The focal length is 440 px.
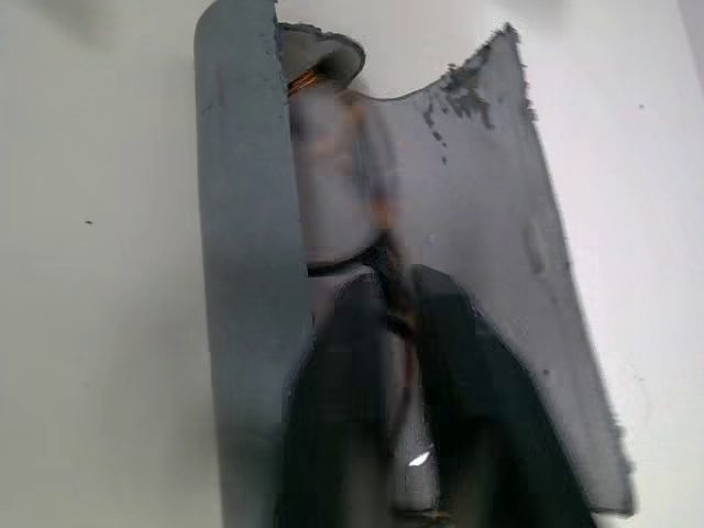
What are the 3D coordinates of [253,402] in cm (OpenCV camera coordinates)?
(-1.7, 2.6, 8.0)

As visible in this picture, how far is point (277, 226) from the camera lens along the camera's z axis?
9.4cm

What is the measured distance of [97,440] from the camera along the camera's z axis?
0.101m

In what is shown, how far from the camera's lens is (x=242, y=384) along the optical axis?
8.2 cm

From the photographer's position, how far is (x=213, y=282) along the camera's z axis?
93 mm

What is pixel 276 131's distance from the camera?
0.332 feet

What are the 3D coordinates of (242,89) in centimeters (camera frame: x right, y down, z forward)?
(-2.5, -4.1, 10.2)

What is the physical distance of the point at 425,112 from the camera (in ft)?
0.533

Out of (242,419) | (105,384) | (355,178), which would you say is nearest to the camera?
(242,419)

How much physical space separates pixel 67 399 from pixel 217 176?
0.208 ft

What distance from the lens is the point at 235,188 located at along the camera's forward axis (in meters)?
0.097

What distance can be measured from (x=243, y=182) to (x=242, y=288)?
0.080ft

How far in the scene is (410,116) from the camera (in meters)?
0.161

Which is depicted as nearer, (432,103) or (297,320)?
(297,320)

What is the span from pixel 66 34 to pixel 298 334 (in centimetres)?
11.5

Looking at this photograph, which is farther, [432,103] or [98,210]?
[432,103]

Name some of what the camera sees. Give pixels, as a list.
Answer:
- glasses (305, 80)
